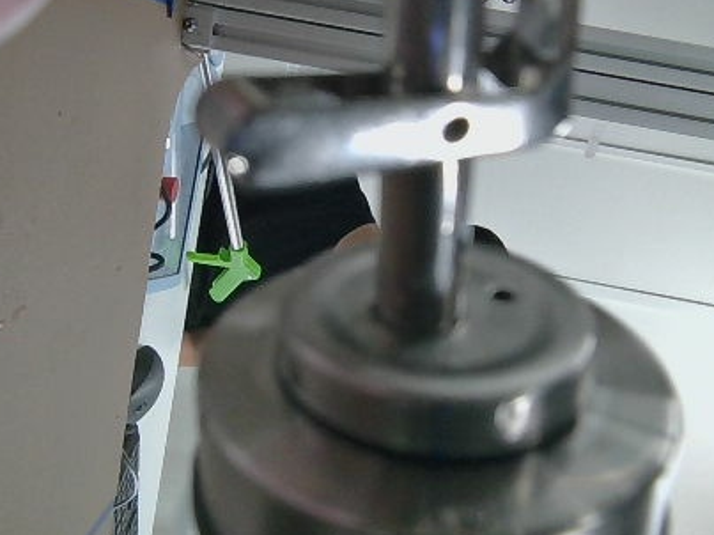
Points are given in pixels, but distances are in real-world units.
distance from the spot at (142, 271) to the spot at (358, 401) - 49.6 centimeters
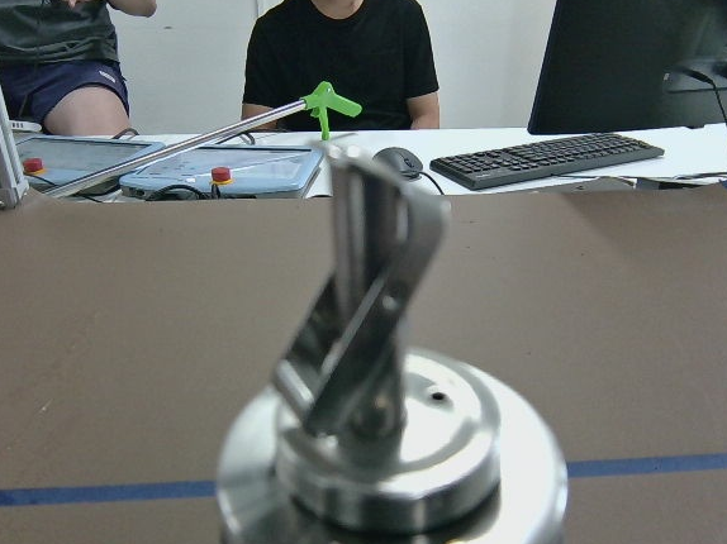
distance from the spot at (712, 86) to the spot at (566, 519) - 72.4 centimeters
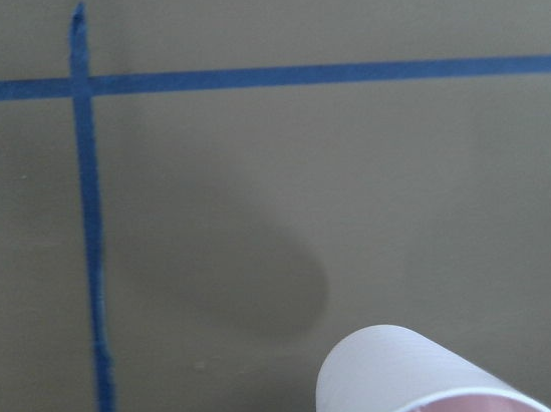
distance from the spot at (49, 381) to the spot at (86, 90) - 15.8 centimeters
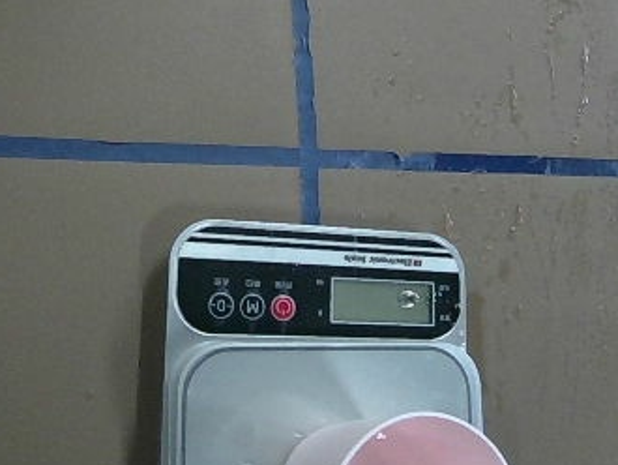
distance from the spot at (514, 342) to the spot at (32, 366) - 24.3 centimeters
